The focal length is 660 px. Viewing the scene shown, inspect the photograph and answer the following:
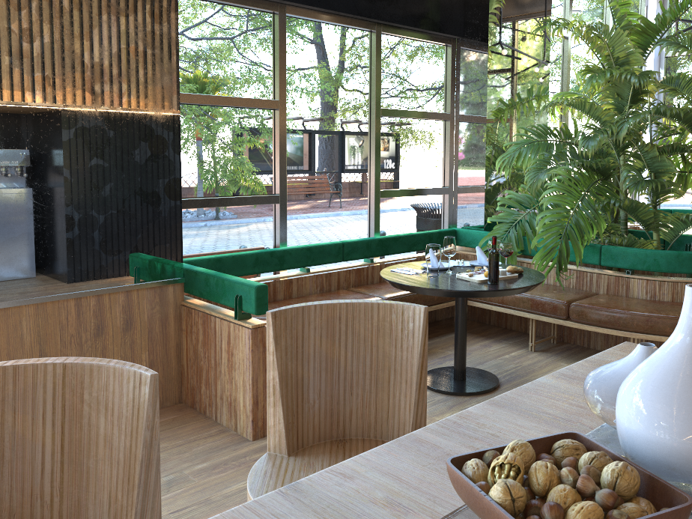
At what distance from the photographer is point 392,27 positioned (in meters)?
5.54

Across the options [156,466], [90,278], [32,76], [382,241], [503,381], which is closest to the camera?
[156,466]

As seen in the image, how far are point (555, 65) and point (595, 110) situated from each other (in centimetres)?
204

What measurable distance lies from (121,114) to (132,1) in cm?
63

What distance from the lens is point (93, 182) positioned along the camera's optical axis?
12.4 ft

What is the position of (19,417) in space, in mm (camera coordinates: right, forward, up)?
(-661, 1460, -320)

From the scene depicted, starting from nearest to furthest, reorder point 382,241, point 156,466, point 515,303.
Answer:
point 156,466 → point 515,303 → point 382,241

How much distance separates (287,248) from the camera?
16.3ft

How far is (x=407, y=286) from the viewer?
406 centimetres

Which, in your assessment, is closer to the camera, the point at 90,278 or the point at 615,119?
the point at 90,278

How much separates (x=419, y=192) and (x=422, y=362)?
165 inches

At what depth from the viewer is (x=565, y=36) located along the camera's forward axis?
7271 mm

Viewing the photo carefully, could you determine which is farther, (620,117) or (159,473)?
(620,117)

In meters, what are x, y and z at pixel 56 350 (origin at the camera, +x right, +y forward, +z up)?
(-1.54, 3.77, -0.48)

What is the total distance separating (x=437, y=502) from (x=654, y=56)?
9089 mm

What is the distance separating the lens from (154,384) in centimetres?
138

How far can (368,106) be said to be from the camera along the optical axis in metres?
5.56

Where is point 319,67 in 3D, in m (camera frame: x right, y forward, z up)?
(-0.21, 5.17, 1.51)

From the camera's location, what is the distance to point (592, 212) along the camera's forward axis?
516 centimetres

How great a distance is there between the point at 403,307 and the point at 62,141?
8.17 ft

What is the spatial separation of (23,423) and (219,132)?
11.4ft

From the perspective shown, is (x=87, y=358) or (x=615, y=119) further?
(x=615, y=119)

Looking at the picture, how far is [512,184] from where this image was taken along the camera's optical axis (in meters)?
6.29
